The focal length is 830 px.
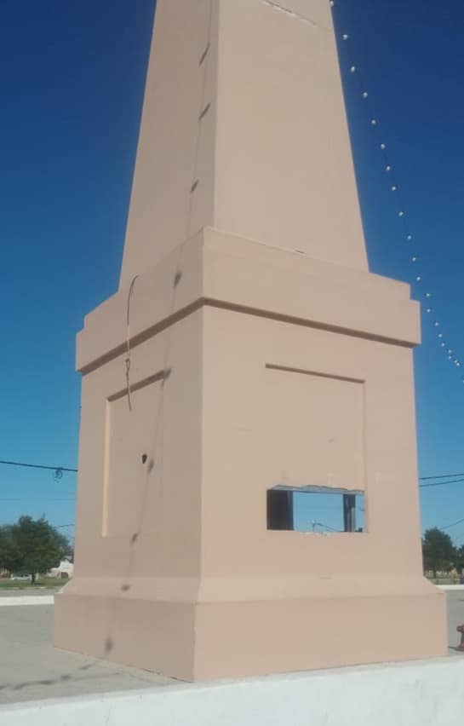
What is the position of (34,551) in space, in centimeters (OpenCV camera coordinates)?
(-1406, 1342, 5881)

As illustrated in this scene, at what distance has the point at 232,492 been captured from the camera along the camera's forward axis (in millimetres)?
5848

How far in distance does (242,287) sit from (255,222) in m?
0.80

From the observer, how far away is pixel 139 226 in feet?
25.5

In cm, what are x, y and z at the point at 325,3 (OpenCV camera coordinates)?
(93, -355, 817)

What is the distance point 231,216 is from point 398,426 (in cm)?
224

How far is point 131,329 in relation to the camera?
7.09 metres

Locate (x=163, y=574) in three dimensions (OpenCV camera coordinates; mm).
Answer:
(-499, 1551, 6059)

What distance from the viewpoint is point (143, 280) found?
276 inches

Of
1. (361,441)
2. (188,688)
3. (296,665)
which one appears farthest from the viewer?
(361,441)

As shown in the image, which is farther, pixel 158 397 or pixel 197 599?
pixel 158 397

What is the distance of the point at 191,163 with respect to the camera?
23.1 ft

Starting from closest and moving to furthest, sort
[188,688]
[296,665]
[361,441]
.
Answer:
[188,688] < [296,665] < [361,441]

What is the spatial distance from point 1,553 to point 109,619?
187ft

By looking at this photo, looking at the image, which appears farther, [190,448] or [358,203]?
[358,203]

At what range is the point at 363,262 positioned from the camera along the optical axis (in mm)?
7457

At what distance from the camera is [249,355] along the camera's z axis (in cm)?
618

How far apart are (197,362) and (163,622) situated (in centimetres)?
183

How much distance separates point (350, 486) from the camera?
6574mm

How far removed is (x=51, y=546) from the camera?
195 ft

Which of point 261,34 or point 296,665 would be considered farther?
point 261,34

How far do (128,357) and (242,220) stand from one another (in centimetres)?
156

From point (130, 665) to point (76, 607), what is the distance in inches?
48.7
